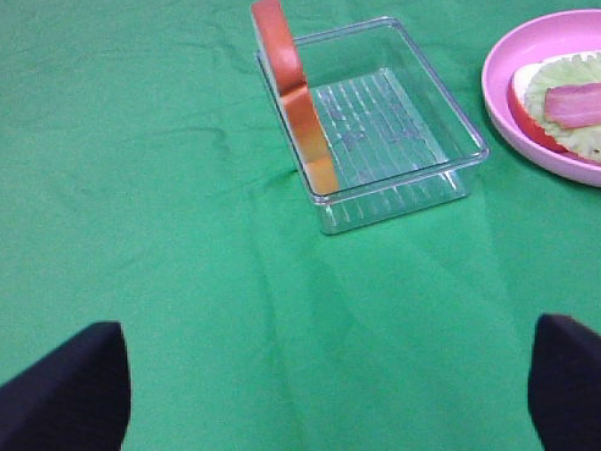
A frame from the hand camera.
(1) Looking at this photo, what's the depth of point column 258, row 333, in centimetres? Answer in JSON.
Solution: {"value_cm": 40.5}
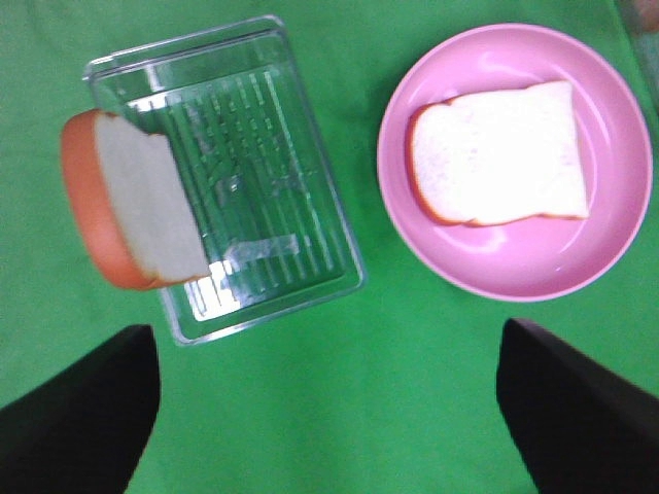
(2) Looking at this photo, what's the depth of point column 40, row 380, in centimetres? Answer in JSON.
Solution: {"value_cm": 36.9}
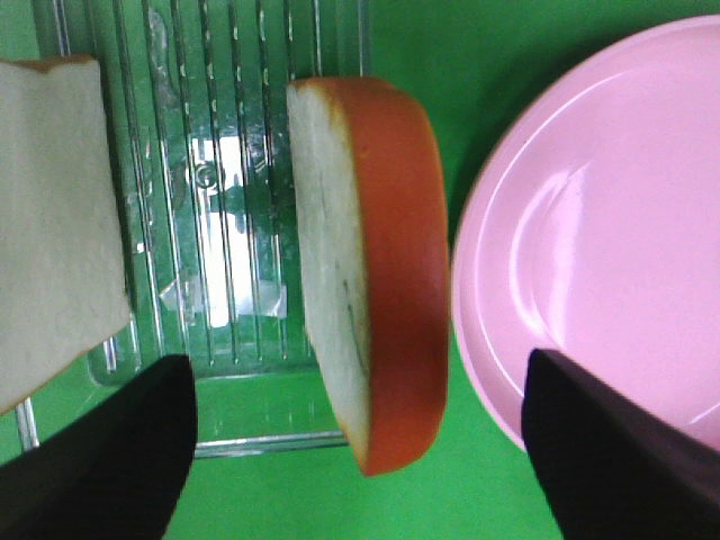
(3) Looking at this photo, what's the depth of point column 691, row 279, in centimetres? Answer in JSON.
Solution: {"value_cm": 26.3}
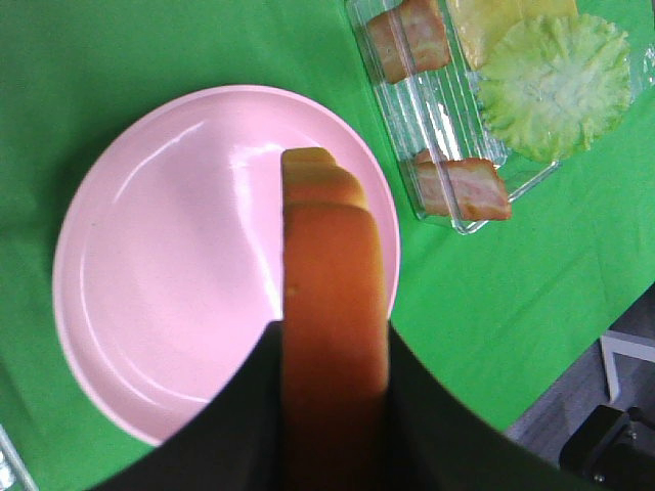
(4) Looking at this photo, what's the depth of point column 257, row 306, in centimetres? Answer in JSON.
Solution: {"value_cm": 31.5}
